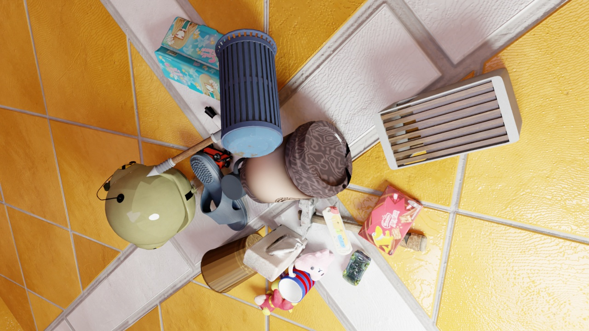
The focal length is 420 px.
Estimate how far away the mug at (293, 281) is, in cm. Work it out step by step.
Endpoints: (307, 271), (284, 299)
True size ≈ 9.5 cm
Apparent size = √((307 - 284)² + (299 - 271)²) = 36 px
Distance from the camera = focal length · true size / apparent size = 420 · 9.5 / 36 = 110.8 cm
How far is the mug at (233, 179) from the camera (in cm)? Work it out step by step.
Endpoints: (237, 159), (238, 199)
True size ≈ 10.6 cm
Apparent size = √((238 - 237)² + (199 - 159)²) = 40 px
Distance from the camera = focal length · true size / apparent size = 420 · 10.6 / 40 = 111.3 cm
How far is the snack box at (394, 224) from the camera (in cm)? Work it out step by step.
Endpoints: (405, 194), (374, 245)
True size ≈ 13.3 cm
Apparent size = √((405 - 374)² + (245 - 194)²) = 60 px
Distance from the camera = focal length · true size / apparent size = 420 · 13.3 / 60 = 93.1 cm
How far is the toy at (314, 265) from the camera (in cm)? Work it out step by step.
Endpoints: (329, 250), (311, 278)
True size ≈ 8.8 cm
Apparent size = √((329 - 311)² + (278 - 250)²) = 33 px
Distance from the camera = focal length · true size / apparent size = 420 · 8.8 / 33 = 112.0 cm
